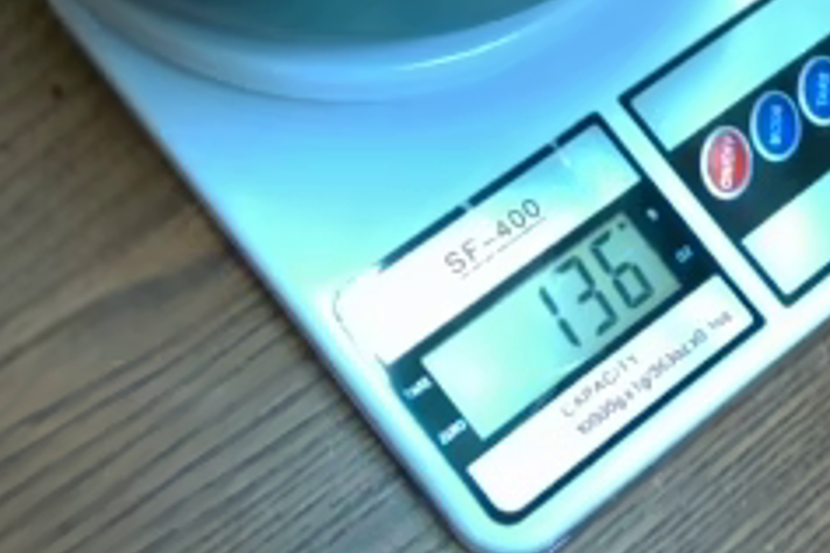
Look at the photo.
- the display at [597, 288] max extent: 0.05 m
